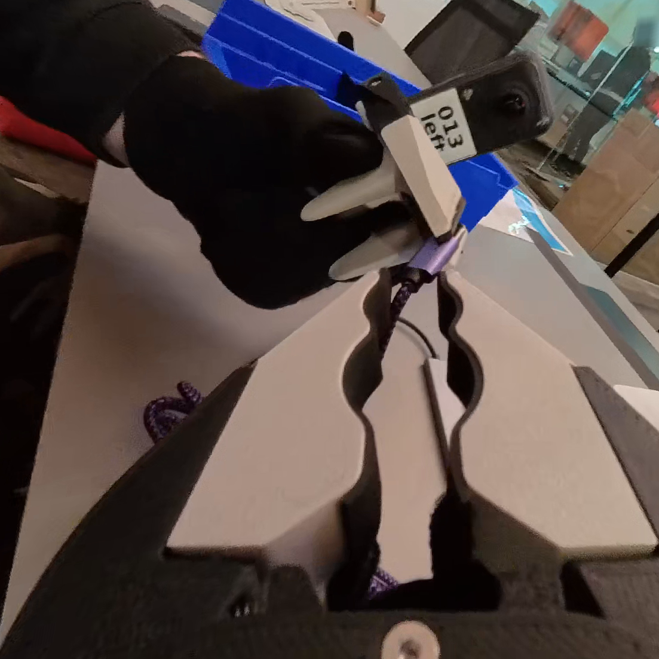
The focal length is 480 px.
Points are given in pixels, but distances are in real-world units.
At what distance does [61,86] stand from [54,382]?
5.88 inches

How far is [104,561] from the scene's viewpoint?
0.068m

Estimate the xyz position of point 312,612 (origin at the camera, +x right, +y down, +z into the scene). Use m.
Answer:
(-0.001, 0.032, 0.057)

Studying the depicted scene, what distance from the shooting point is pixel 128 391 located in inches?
10.02

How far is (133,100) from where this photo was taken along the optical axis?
26.8cm

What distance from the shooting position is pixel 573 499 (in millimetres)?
64

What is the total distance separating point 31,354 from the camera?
38.8 centimetres

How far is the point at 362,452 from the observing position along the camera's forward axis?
7.7 centimetres

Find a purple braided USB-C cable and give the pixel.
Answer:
[397,315]

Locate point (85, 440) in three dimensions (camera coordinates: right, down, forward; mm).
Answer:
(-99, 47, 230)

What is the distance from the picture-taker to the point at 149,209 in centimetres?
36.5

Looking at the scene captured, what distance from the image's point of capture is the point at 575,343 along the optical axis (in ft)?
1.691
